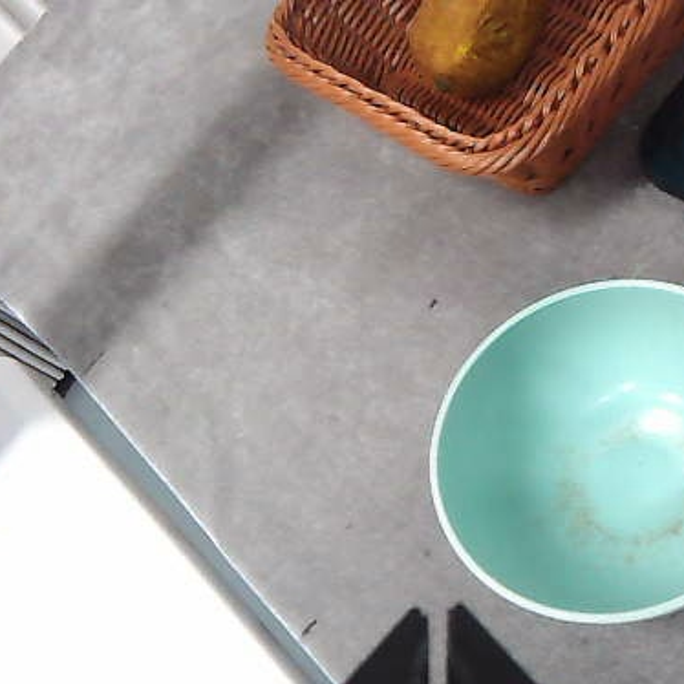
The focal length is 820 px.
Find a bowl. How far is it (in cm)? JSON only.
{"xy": [615, 448], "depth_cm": 32.2}
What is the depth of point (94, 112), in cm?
57.0
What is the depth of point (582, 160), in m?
0.382
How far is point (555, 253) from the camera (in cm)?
37.0
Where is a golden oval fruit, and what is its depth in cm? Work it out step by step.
Location: (472, 35)
Edge pixels: (410, 49), (533, 49)
Span in the image = 533 − 410 = 123 px
Actual span ≈ 5.9 cm
Depth = focal length × actual span / span in the image = 820 × 5.9 / 123 = 39.3 cm
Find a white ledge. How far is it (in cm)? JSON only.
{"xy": [72, 659], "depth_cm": 38.9}
